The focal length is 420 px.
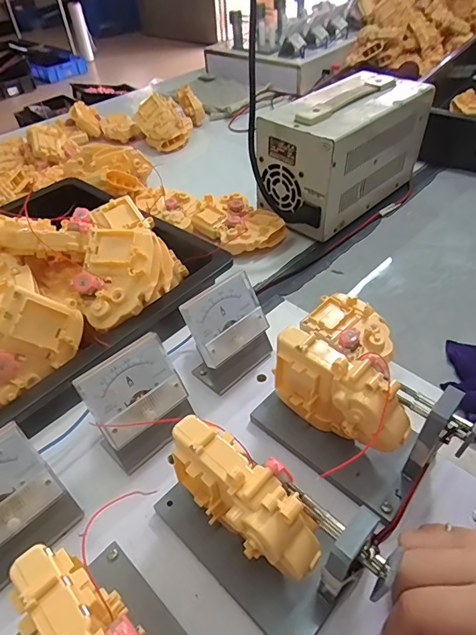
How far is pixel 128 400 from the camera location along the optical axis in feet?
0.966

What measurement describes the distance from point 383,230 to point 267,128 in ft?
0.720

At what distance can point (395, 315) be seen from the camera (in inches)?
19.95

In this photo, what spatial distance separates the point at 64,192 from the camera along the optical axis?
574 millimetres

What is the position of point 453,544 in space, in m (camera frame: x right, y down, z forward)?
(0.116, 0.121, 0.226)

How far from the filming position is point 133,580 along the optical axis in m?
0.254

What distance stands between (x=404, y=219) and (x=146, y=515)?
0.538m

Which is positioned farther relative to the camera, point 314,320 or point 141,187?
point 141,187

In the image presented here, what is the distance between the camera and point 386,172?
64.4cm

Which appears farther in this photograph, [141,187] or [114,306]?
[141,187]

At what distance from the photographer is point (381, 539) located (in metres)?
0.266

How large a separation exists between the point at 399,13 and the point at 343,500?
47.00 inches

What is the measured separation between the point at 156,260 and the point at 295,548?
0.925 ft

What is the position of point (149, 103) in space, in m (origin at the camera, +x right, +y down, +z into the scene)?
(-0.172, -0.414, 0.816)

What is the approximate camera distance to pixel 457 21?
1.022 meters

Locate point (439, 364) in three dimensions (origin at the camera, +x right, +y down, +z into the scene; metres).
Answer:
(0.214, 0.050, 0.447)

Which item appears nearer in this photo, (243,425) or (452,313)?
(243,425)

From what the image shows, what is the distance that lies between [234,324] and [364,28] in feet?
3.481

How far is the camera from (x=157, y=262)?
16.18 inches

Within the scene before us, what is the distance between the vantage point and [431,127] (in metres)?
0.684

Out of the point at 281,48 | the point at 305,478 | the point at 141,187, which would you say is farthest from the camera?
the point at 281,48

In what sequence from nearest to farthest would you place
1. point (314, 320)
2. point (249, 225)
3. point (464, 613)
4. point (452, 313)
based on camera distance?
point (464, 613) → point (314, 320) → point (452, 313) → point (249, 225)

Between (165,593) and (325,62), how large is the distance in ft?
3.747
